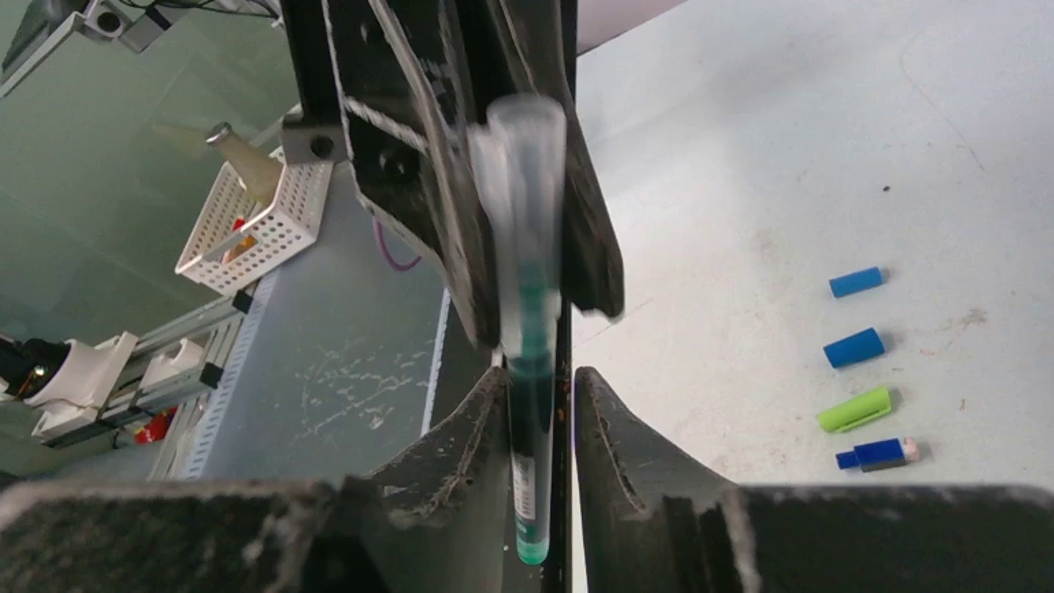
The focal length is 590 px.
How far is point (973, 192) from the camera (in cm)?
37.9
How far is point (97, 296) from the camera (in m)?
1.58
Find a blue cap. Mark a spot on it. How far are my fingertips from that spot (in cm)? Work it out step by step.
Where the fingertips would meet: at (541, 376), depth ≈ 14.9 cm
Blue cap: at (860, 345), depth ≈ 35.2 cm
Ahead = object depth − fingertip depth = 35.2 − 14.9 = 20.3 cm
Right of the fingertips ≈ 19.1 cm
Down from the fingertips ≈ 0.7 cm
Total distance = √(ahead² + right² + down²) = √(20.3² + 19.1² + 0.7²) = 27.9 cm
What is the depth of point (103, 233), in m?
1.46
